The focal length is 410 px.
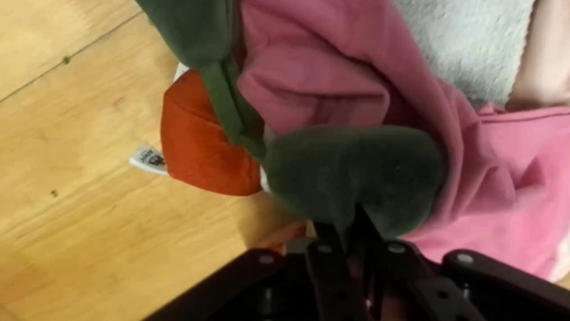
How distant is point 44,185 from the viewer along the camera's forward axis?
31.7 centimetres

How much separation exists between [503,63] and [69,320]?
431mm

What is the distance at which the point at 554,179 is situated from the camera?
0.250 meters

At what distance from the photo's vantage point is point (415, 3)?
0.242m

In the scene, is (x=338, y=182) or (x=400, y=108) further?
(x=400, y=108)

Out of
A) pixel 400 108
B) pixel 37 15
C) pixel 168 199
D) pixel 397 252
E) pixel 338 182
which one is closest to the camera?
pixel 397 252

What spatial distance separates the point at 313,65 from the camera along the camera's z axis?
184mm

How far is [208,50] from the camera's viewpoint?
186 mm

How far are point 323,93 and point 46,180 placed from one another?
0.815ft

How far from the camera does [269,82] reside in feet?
0.598

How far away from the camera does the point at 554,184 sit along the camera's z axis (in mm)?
250

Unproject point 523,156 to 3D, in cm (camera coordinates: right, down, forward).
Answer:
(13.5, -0.2, 24.1)

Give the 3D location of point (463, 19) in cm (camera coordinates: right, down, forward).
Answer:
(10.2, -8.1, 24.6)

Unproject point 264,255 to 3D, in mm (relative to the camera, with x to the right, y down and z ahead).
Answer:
(-6, 28, 119)

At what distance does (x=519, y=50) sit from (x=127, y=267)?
343 mm

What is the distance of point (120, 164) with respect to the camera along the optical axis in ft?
1.023

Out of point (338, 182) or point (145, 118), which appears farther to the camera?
point (145, 118)

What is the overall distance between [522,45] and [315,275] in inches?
8.52

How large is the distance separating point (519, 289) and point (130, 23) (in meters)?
0.253

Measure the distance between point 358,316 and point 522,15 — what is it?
0.227 metres

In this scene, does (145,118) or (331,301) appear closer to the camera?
(331,301)

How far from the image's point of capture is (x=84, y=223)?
337 mm

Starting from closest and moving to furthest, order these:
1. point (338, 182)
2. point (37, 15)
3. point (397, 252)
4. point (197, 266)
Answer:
point (397, 252) → point (338, 182) → point (37, 15) → point (197, 266)
